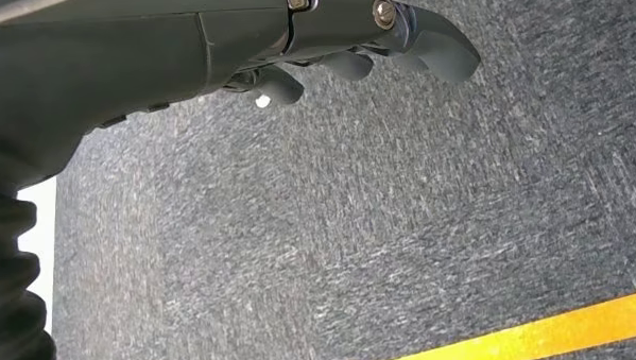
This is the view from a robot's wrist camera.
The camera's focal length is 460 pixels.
Estimate how far from the lens pixel <236, 136> is. Report lengths in meters. No need to be exact.
1.02
For this image, determine the depth of pixel <573, 252>. Report lengths in meters. No need to be exact.
0.56
From where this photo was taken, how far away is pixel <482, 344>, in meters? No need to be exact.
0.61
